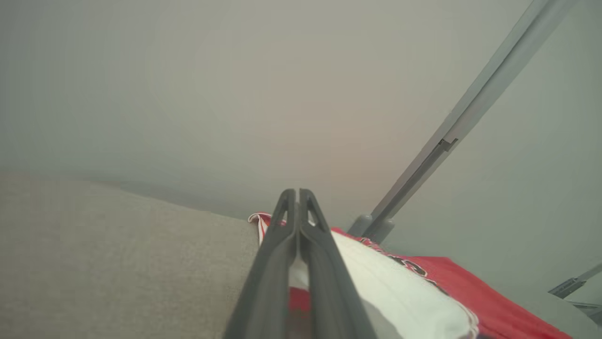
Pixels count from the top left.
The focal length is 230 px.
Who's farther from the camera here, point (135, 292) or the slanted grey bar at (470, 108)?
[A] the slanted grey bar at (470, 108) [B] point (135, 292)
[A] the slanted grey bar at (470, 108)
Camera-to-point (77, 307) range?
[A] 6 in [B] 1 in [C] 3 in [D] 2 in
[A] 6 in
Tell me the distance from the camera to point (225, 282).
[A] 4 in [B] 8 in
[B] 8 in
Work out how much farther point (518, 160) lies from the camera than point (95, 74) does.
[A] 5 in [B] 7 in [C] 2 in [D] 3 in
[B] 7 in
In this picture, how far from the camera is point (77, 265)?
[A] 1 in [B] 3 in [C] 14 in [D] 7 in
[D] 7 in
Give me the range from the camera to point (204, 270).
[A] 8 in [B] 2 in [C] 4 in [D] 17 in
[A] 8 in
I'm wondering how far point (225, 282) is from the slanted grey bar at (470, 108).
[A] 38 in [B] 10 in [C] 5 in [D] 20 in
[D] 20 in
Can you estimate how far point (77, 265) is from point (204, 270)?
[A] 4 in [B] 8 in [C] 5 in [D] 3 in
[A] 4 in
